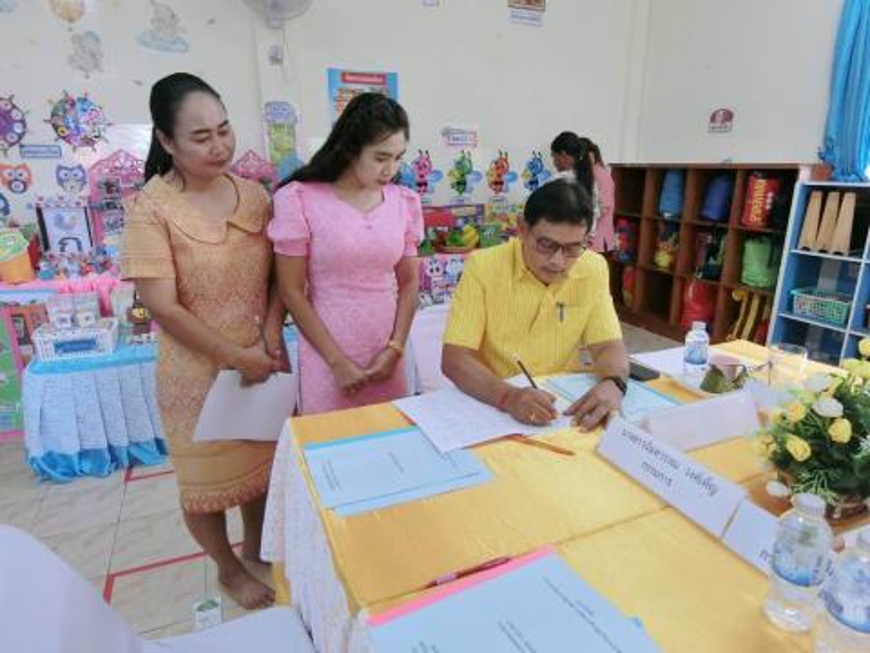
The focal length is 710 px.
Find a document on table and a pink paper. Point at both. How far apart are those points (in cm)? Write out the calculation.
Document on table: at (386, 470), depth ≈ 104.0 cm
Pink paper: at (457, 586), depth ≈ 81.7 cm
Difference across the image ≈ 13.1 cm
Depth difference = 104.0 - 81.7 = 22.3 cm
Distance = √(difference across the image² + depth difference²) = √(13.1² + 22.3²) = 25.9 cm
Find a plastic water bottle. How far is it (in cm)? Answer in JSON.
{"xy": [798, 565], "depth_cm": 77.5}
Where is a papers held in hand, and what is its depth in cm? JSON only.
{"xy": [247, 409], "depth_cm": 140.7}
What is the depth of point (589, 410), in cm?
119.7
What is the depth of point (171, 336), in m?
1.341
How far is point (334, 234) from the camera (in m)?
1.405
